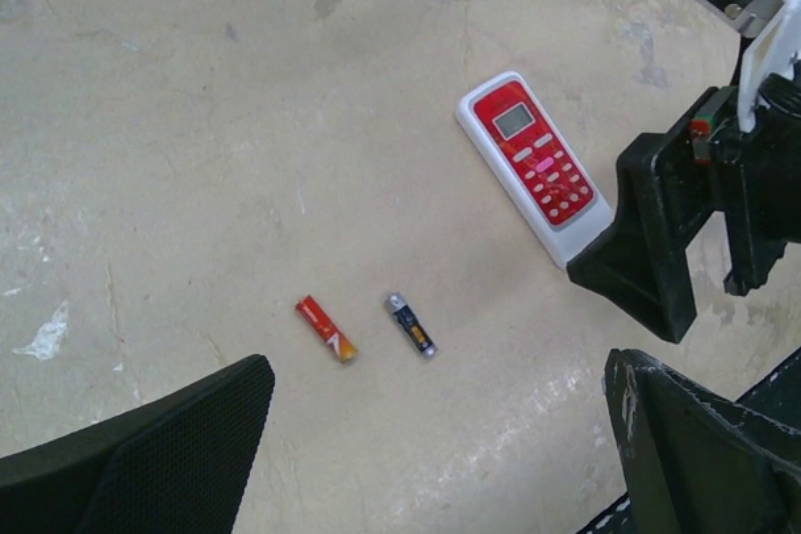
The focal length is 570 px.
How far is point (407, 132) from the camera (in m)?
0.357
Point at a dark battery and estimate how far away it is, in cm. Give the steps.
Pixel: (395, 301)
Edge pixels: (390, 294), (431, 357)
Apparent size = √((431 − 390)² + (357 − 294)²) = 75 px
Real size ≈ 4.4 cm
Distance = focal length × real size / apparent size = 570 × 4.4 / 75 = 33.4 cm
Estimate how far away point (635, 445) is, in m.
0.135
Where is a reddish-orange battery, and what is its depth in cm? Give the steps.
Pixel: (309, 308)
Edge pixels: (302, 300), (351, 358)
Apparent size = √((351 − 302)² + (358 − 300)²) = 76 px
Real size ≈ 4.2 cm
Distance = focal length × real size / apparent size = 570 × 4.2 / 76 = 31.5 cm
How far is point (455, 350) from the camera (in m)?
0.348
